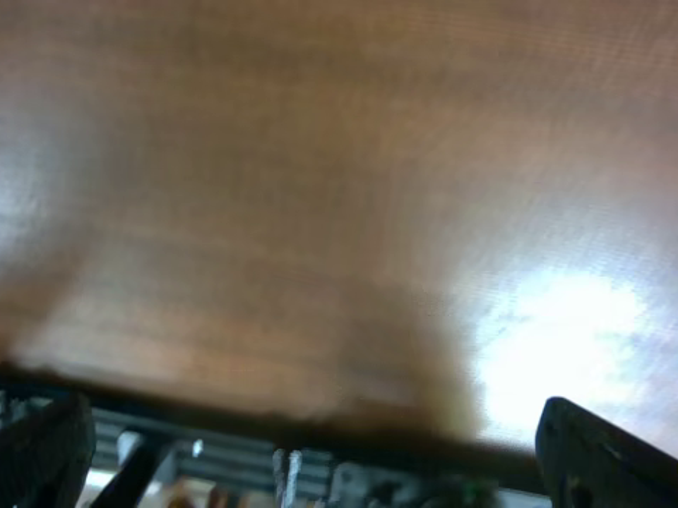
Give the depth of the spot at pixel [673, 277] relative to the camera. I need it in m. It's about 0.293 m away.
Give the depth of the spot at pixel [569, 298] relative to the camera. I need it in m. It's about 0.305 m away.
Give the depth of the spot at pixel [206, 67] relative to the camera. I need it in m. It's about 0.269 m away.
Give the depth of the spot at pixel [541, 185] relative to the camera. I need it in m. It's about 0.279 m away.
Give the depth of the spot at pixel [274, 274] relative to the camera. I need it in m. It's about 0.319 m away.
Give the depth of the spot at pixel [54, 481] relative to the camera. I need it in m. It's about 0.080 m away.
